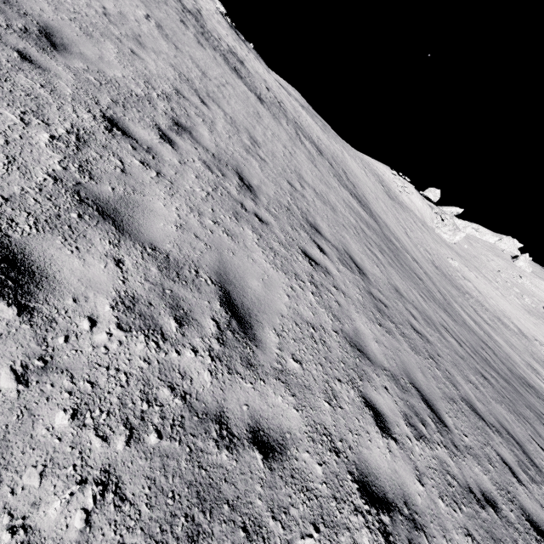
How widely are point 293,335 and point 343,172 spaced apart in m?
20.6

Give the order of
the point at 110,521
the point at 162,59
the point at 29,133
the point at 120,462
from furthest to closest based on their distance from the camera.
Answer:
the point at 162,59 > the point at 29,133 > the point at 120,462 > the point at 110,521

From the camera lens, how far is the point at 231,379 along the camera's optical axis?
8.22ft

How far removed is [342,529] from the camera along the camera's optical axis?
7.28 ft

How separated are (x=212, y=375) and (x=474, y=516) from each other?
3996 millimetres

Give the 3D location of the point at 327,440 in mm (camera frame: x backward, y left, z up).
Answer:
(-2764, -566, -1714)

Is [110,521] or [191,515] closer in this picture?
[110,521]

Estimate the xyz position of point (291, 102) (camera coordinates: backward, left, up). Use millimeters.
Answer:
(-27594, -2026, 17203)

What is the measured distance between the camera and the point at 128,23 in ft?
27.0

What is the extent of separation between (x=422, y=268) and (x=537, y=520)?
16.4 meters

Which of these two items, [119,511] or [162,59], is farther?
[162,59]

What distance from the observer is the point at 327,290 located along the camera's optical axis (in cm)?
535

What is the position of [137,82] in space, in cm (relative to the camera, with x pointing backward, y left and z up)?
(-603, 299, 421)

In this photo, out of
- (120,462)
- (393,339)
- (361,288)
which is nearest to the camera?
(120,462)

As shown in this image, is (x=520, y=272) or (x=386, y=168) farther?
(x=520, y=272)

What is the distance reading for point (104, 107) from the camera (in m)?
4.38

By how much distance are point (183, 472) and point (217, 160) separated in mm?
5901

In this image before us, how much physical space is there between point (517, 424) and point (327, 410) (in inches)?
334

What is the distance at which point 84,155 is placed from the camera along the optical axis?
3.26m

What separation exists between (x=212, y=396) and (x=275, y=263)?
2.72 meters

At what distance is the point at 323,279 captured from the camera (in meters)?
5.59

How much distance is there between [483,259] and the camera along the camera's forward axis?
48250 mm

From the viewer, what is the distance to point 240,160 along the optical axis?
285 inches
